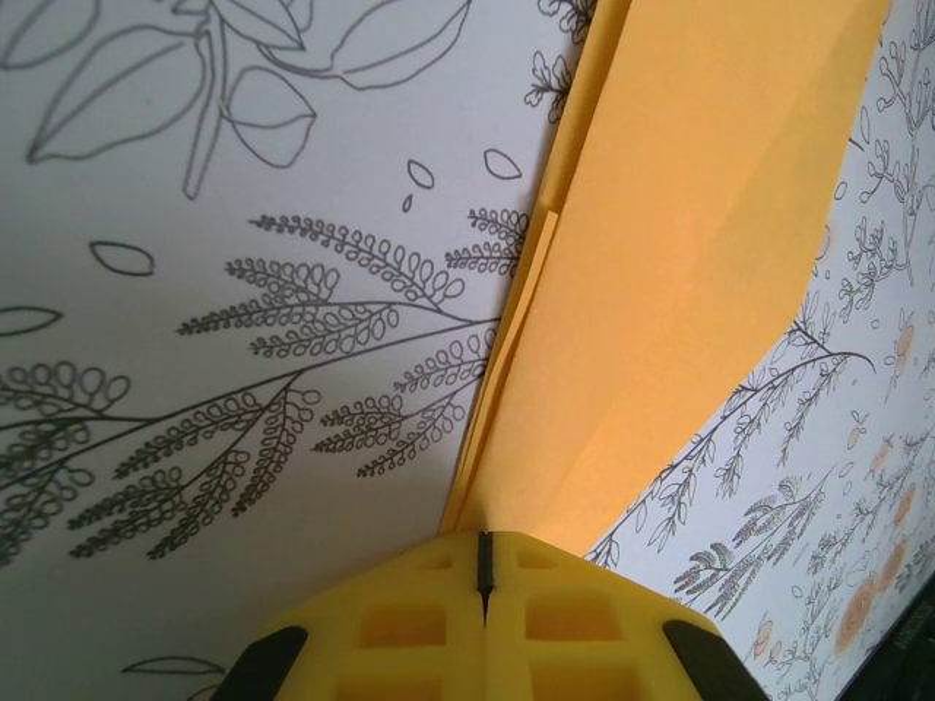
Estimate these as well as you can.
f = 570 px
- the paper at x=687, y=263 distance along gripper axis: 3.6 cm
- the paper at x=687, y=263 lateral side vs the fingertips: Right
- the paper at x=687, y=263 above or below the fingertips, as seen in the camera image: Above
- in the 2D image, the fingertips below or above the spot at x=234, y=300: Below
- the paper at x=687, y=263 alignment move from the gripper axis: 3.9 cm right / 3.9 cm up
